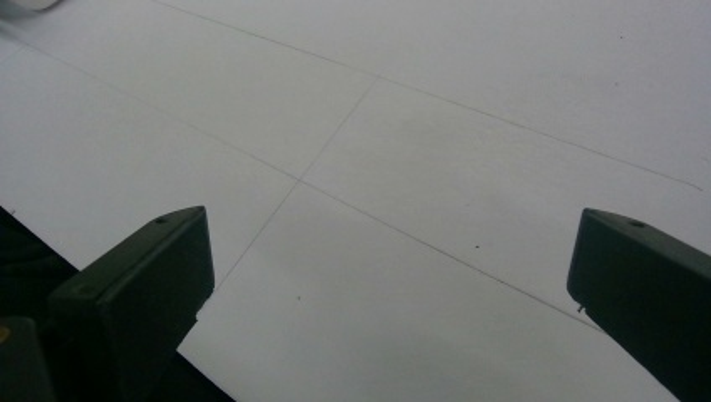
What's the z-distance of pixel [27, 36] from the camera?
Around 324 mm.
Quick one: depth of pixel [123, 153]?
Around 246 mm.
Where along the depth axis is pixel [309, 258], counting from the camera?
Around 195 mm.
If you stretched a string from pixel [492, 176] straight to pixel [396, 317], how long would it be?
Around 94 mm.
